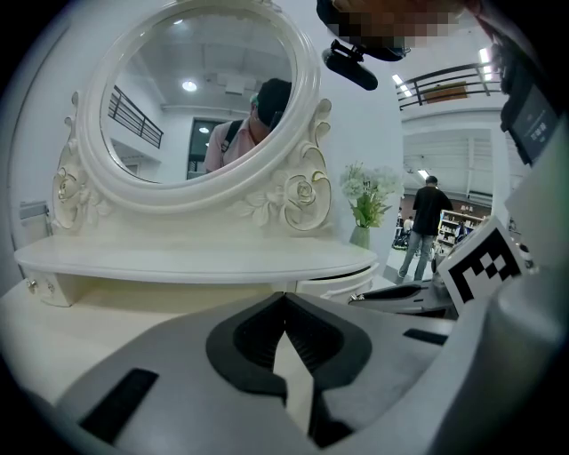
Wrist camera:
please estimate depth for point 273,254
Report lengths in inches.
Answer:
The range from the camera to point 273,254 is 7.8 in.
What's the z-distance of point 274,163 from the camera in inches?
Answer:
From the lens, point 274,163 is about 9.0 in away.
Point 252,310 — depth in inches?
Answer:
The depth of point 252,310 is 2.9 in.
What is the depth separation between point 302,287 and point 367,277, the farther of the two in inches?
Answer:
Along the optical axis, point 367,277 is offset behind point 302,287 by 1.2 in.
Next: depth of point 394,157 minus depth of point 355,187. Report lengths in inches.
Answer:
The offset in depth of point 394,157 relative to point 355,187 is 9.5 in.
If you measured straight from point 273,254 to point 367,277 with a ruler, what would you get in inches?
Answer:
From point 273,254 to point 367,277 it is 6.1 in.
